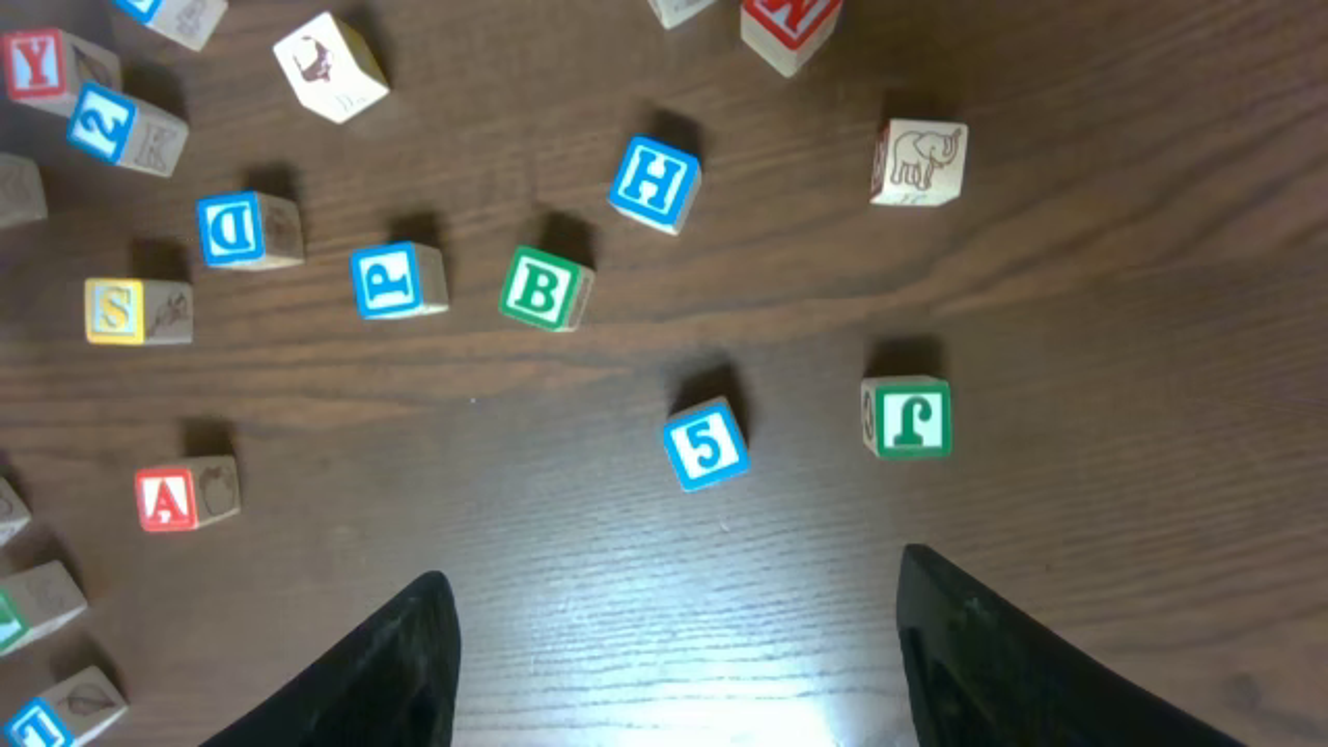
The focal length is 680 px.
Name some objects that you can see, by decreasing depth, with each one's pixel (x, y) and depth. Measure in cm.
wooden alphabet block: [185, 494]; 31.3 cm
wooden alphabet block: [117, 310]; 31.0 cm
wooden alphabet block: [46, 69]; 30.5 cm
wooden alphabet block: [117, 129]; 30.3 cm
wooden alphabet block: [250, 229]; 30.0 cm
wooden alphabet block: [395, 281]; 29.5 cm
wooden alphabet block: [330, 69]; 29.1 cm
wooden alphabet block: [544, 291]; 28.8 cm
wooden alphabet block: [704, 445]; 28.5 cm
wooden alphabet block: [656, 185]; 28.0 cm
wooden alphabet block: [903, 418]; 27.5 cm
wooden alphabet block: [922, 164]; 26.8 cm

